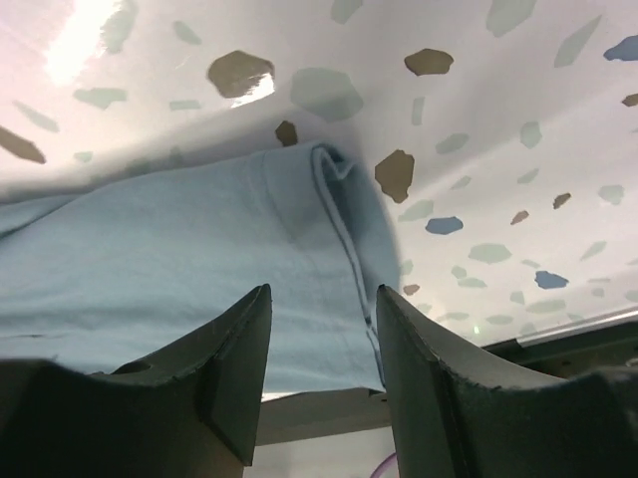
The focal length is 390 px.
What is the remaining forward travel for the fingers to reach the blue cloth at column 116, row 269?
Close to 32 millimetres.
How far across, left or right, is the blue cloth from the jaws?
My estimate is 103 millimetres left.
